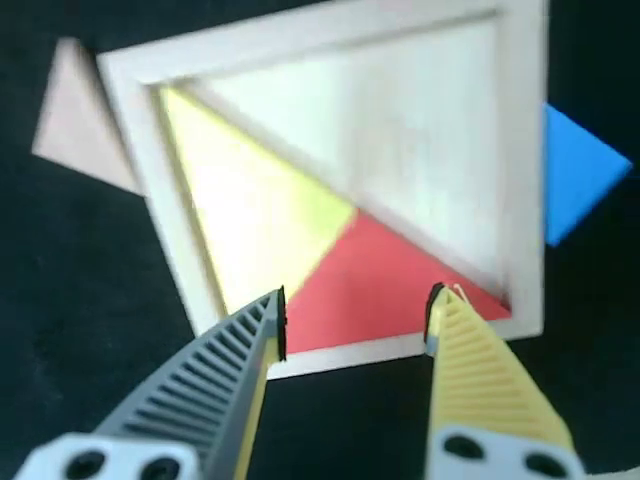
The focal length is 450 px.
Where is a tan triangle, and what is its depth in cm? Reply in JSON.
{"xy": [76, 134], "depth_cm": 13.6}
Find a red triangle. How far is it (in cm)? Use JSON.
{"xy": [365, 294], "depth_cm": 15.7}
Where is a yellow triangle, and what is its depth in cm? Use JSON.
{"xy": [272, 222], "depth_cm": 14.9}
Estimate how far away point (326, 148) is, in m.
0.140
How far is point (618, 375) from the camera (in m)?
0.175
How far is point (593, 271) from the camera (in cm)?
15.8
